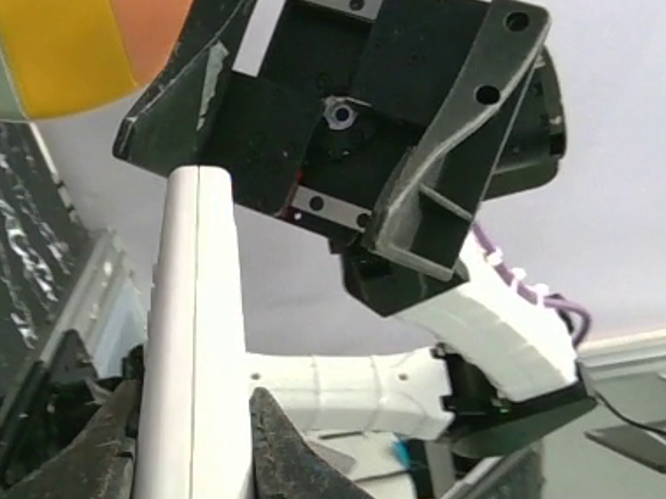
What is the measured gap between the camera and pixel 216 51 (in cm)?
27.2

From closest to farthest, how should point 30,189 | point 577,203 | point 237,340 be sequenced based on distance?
1. point 237,340
2. point 30,189
3. point 577,203

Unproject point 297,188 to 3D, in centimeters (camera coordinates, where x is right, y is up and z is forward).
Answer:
(-1.5, 2.4, 30.0)

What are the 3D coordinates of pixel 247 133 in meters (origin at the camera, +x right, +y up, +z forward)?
(-0.034, 0.045, 0.299)

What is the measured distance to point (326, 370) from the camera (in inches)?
23.84

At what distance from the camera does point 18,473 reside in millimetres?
537

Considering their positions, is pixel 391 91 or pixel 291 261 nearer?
pixel 391 91

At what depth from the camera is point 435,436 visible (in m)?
0.626

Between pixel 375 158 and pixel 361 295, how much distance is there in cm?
13.6

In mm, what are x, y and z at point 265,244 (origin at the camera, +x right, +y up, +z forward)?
(-80, 6, 872)

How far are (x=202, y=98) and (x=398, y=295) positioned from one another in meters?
0.199

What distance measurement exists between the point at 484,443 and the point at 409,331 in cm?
32.5

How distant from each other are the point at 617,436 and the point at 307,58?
697 mm

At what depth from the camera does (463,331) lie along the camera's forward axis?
0.515 metres

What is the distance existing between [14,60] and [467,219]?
349mm

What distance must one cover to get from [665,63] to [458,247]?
57.9 centimetres

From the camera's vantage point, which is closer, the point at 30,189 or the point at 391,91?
the point at 391,91

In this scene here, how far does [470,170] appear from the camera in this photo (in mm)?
287

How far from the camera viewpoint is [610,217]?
0.866m

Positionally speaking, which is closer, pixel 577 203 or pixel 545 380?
pixel 545 380

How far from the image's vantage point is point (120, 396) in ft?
0.419

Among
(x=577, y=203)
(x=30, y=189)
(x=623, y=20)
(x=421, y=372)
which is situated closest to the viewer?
(x=421, y=372)

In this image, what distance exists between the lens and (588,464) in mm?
3405
